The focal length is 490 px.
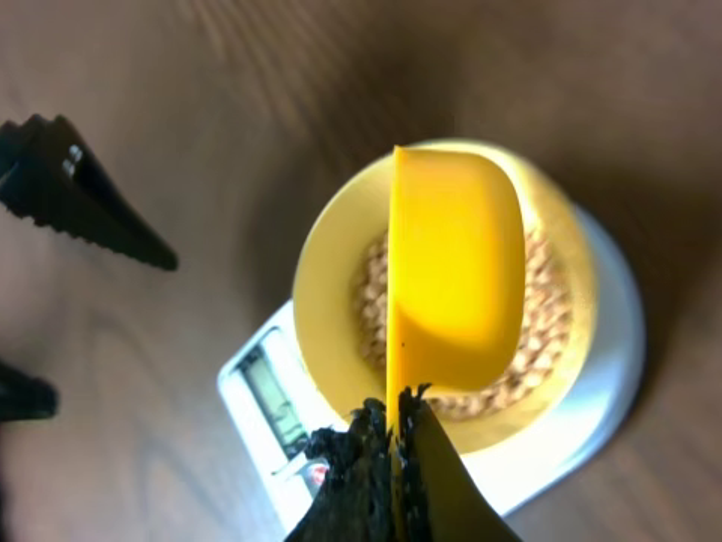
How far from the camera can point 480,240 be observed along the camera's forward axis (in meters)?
0.106

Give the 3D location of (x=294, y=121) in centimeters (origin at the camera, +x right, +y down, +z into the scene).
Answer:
(-4.6, -10.3, 33.7)

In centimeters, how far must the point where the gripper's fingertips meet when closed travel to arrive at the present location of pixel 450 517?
3.8

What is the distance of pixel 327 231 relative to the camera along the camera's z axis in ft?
0.694

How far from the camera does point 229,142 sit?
36.2cm

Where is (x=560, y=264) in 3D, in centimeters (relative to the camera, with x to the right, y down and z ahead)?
(6.9, -0.2, 16.7)

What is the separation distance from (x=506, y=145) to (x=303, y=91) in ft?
0.495

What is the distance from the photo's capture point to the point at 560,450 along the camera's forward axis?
198 millimetres

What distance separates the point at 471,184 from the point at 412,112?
0.662 feet

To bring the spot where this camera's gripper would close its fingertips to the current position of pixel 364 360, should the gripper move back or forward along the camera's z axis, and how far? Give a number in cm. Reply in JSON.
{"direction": "forward", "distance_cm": 12.6}

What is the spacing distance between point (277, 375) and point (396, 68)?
0.662 ft

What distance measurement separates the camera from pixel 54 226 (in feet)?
0.617

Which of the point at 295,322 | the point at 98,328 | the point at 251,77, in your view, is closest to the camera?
the point at 295,322

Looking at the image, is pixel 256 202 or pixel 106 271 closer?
pixel 256 202

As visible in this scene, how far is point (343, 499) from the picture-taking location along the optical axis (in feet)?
0.213

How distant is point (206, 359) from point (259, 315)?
0.052 metres

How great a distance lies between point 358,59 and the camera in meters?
0.320

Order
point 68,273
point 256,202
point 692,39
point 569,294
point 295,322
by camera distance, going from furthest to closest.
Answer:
point 68,273 > point 256,202 > point 692,39 > point 295,322 > point 569,294

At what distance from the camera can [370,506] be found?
63 mm

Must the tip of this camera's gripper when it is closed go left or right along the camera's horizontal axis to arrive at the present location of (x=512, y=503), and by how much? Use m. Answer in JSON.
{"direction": "right", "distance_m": 0.065}

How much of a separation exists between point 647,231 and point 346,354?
6.03 inches

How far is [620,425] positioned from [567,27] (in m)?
0.207

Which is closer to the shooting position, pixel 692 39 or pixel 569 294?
pixel 569 294

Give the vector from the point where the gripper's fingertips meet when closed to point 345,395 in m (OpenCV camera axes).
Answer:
(-0.010, 0.017, 0.110)

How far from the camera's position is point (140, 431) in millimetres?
356

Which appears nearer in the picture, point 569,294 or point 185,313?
point 569,294

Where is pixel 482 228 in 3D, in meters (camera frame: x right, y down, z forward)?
(0.027, -0.009, 0.106)
